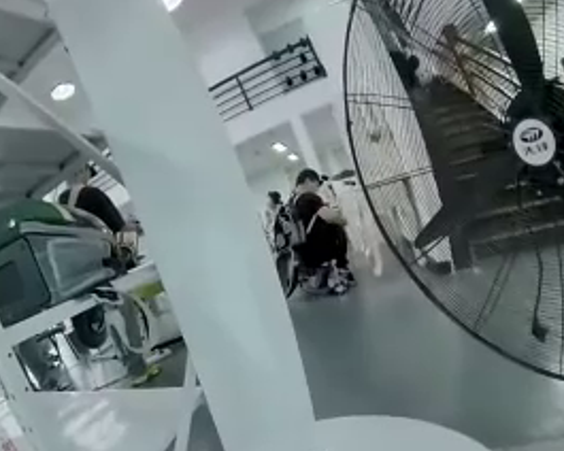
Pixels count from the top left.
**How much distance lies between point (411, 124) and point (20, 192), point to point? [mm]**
2355 mm.

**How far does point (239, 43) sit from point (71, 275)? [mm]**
6259 mm.

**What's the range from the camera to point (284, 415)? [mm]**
712 mm.

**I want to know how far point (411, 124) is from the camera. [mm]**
2373 mm.

